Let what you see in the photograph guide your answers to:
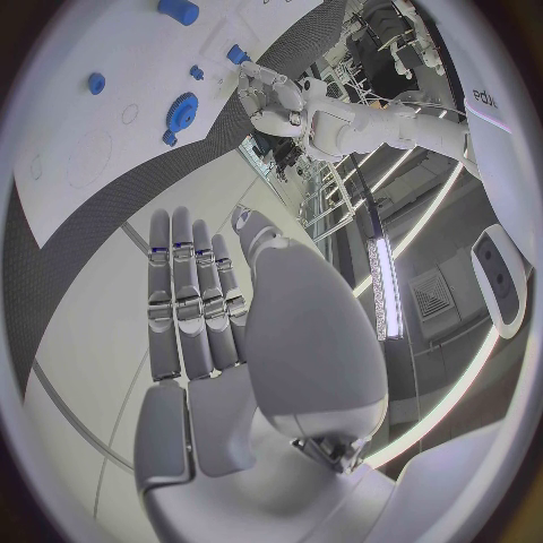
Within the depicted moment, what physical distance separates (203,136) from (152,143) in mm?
170

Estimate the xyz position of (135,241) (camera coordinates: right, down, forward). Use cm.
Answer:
(-89.2, -16.0, 79.7)

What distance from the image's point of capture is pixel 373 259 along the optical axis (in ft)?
1.930

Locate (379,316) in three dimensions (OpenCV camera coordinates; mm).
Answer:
(461, 148, 511)

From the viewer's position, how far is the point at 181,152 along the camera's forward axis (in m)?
0.283

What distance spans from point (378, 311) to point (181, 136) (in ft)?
2.540

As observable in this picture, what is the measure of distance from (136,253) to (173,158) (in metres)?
0.858

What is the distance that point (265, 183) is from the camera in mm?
1276

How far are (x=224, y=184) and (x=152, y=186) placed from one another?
94.7cm

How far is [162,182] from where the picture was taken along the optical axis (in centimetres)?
30.7

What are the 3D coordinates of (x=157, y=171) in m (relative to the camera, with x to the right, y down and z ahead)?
(-0.235, -0.172, 0.252)

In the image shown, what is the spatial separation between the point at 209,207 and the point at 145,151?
0.961 m

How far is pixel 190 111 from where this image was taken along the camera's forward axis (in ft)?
0.561

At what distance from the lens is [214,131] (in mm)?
337

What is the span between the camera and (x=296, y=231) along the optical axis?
142.3cm

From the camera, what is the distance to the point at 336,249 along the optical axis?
2.837m

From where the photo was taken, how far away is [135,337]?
784 millimetres
